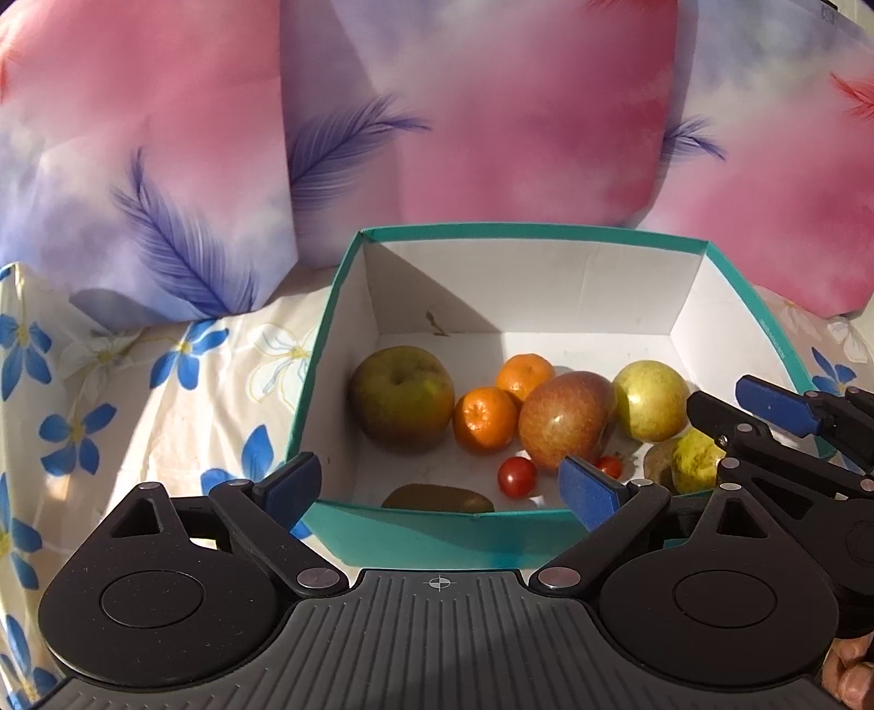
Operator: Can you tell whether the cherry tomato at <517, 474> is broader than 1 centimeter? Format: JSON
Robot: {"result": true}
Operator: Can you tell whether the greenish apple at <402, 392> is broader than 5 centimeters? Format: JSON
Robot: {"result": true}
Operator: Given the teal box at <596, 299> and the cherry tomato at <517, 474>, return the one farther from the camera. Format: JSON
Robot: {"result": "teal box"}
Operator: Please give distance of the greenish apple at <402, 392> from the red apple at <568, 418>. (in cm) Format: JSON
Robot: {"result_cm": 9.9}
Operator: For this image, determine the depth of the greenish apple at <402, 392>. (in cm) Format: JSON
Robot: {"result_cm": 24.4}
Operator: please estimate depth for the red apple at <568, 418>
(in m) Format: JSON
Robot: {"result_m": 0.224}
